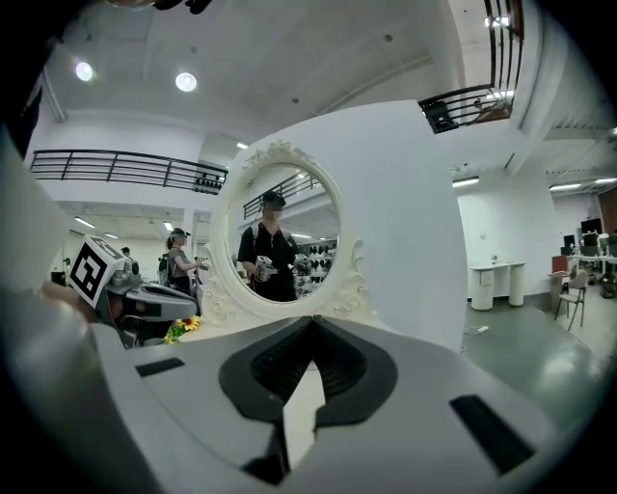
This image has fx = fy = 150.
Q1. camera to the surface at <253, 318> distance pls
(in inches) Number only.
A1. 19.4

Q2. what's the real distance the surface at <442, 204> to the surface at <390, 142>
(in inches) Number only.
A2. 17.8

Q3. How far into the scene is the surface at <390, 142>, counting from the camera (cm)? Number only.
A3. 67.2

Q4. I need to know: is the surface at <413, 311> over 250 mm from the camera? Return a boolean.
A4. true

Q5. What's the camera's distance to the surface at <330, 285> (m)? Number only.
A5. 0.511

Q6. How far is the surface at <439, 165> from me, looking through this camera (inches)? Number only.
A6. 20.9

